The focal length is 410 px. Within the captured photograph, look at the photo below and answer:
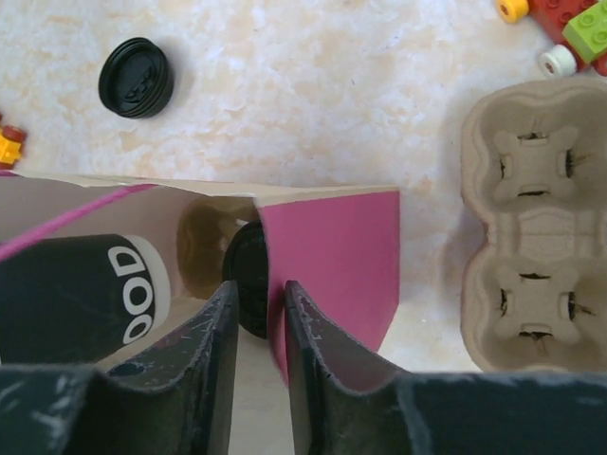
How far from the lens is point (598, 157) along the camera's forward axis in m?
0.295

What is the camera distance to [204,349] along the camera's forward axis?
0.084 metres

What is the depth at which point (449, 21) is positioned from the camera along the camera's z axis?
1.278ft

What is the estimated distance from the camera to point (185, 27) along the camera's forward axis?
1.570 ft

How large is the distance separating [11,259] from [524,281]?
0.342 metres

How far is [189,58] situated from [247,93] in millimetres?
92

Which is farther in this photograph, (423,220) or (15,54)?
(15,54)

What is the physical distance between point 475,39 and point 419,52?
4.8 centimetres

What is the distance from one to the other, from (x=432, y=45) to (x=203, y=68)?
249 millimetres

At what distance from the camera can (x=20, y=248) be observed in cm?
17.7

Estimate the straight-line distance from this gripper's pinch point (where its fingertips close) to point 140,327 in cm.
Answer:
11.1

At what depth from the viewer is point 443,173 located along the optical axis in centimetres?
38.6

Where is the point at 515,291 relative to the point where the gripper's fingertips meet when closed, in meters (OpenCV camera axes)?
(0.182, 0.029, 0.187)

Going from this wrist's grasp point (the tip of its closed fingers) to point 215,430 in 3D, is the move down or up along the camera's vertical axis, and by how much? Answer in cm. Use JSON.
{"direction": "down", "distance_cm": 2.5}

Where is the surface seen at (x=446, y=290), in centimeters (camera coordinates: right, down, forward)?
(12.9, 5.7, 38.2)

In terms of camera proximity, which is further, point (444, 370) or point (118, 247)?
point (444, 370)

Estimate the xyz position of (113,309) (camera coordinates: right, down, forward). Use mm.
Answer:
(-97, 42, 200)

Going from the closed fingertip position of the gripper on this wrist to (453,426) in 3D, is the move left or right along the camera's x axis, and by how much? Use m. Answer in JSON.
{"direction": "right", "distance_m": 0.027}

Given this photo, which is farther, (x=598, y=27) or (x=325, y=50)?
(x=325, y=50)

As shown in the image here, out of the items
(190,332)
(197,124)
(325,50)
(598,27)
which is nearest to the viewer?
(190,332)

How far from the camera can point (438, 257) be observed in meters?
0.384

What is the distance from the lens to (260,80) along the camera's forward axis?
0.446 meters

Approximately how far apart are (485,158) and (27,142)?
583mm

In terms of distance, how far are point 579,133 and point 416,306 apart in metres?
0.189

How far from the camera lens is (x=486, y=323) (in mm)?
304

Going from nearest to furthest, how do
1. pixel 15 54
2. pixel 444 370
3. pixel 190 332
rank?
pixel 190 332
pixel 444 370
pixel 15 54

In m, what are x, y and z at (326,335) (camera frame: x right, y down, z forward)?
(0.005, 0.024, 0.093)
